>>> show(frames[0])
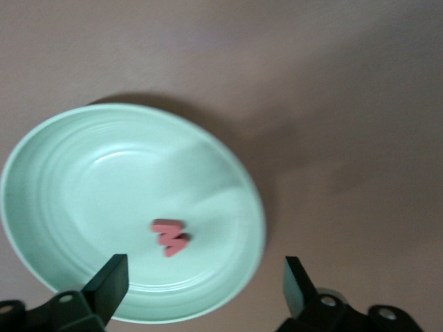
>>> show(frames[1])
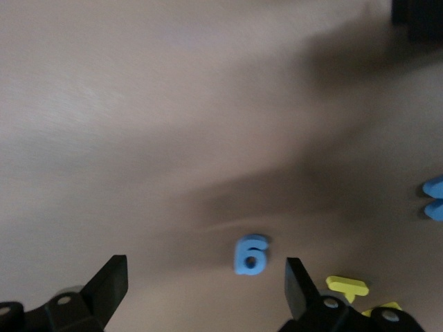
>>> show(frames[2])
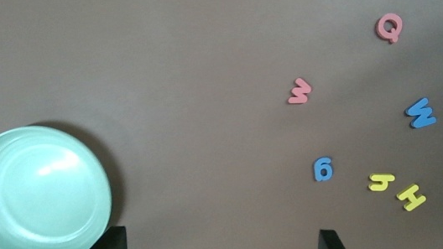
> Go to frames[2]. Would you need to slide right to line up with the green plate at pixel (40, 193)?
No.
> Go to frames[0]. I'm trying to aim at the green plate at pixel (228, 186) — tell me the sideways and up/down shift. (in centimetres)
1.4 centimetres right, then 4.6 centimetres up.
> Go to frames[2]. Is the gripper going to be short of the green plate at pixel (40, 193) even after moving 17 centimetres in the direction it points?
Yes.
